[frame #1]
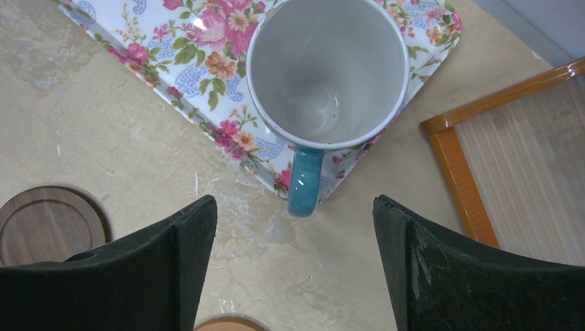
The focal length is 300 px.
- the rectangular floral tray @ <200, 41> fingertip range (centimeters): 17.3
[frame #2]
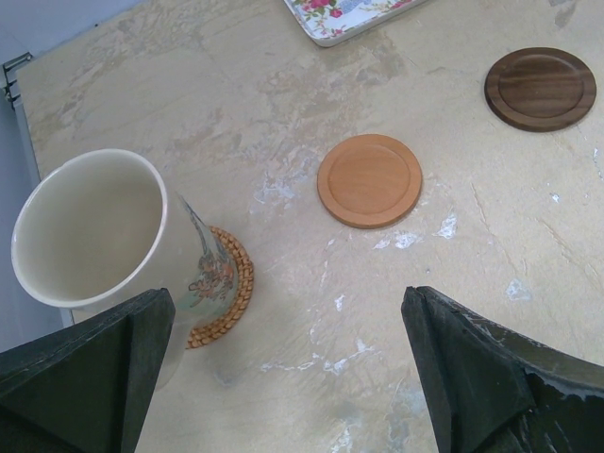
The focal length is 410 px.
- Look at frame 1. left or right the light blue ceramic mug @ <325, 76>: right
